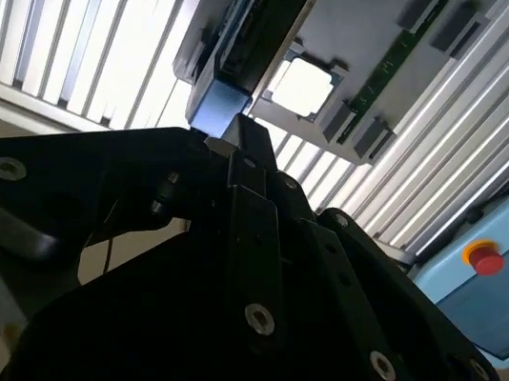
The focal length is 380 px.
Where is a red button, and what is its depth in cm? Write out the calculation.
Pixel: (485, 259)
Edge pixels: (475, 271), (496, 250)
Size in the image = √((496 − 475)² + (271 − 250)²) = 30 px
Actual size ≈ 3.0 cm
Depth = focal length × actual size ÷ size in the image = 380 × 3.0 ÷ 30 = 38.0 cm
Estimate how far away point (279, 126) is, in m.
0.338
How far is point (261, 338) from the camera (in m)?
0.062
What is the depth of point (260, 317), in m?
0.066
